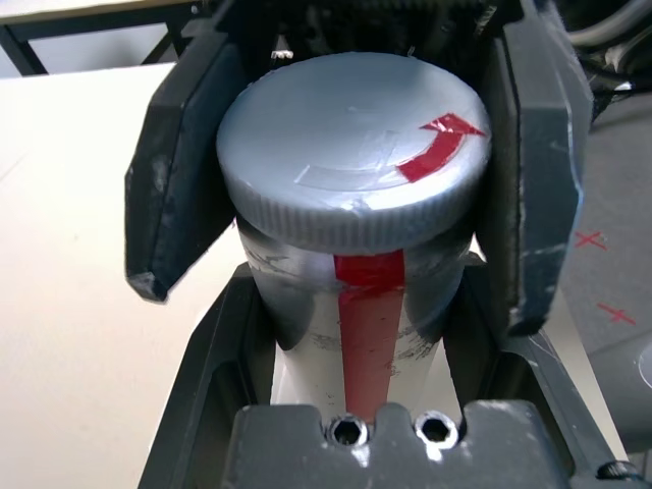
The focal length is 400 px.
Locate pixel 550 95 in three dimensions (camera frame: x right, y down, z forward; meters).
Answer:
(0.036, -0.024, 0.064)

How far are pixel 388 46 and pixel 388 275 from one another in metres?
0.072

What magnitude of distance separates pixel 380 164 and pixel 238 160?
0.081 feet

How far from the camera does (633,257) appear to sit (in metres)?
1.038

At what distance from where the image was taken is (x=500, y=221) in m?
0.065

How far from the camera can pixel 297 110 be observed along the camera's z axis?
7.9 centimetres

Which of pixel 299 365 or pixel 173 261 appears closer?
pixel 173 261

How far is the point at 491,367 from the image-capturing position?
0.084 metres

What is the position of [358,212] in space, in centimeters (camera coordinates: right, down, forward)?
(0.5, -0.5, 6.4)

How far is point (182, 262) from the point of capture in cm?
7.7

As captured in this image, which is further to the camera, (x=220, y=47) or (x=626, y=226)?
(x=626, y=226)

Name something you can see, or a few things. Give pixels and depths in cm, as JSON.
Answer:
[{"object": "cap", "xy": [346, 142], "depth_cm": 7.3}, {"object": "silver-grey bottle", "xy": [307, 317], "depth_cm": 8.6}]

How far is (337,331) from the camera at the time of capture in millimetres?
86

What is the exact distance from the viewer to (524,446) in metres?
0.060

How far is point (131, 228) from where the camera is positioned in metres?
0.073

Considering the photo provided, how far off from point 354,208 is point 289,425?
36 millimetres

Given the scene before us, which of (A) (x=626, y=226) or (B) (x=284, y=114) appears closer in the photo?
(B) (x=284, y=114)

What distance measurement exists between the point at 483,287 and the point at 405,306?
26 millimetres
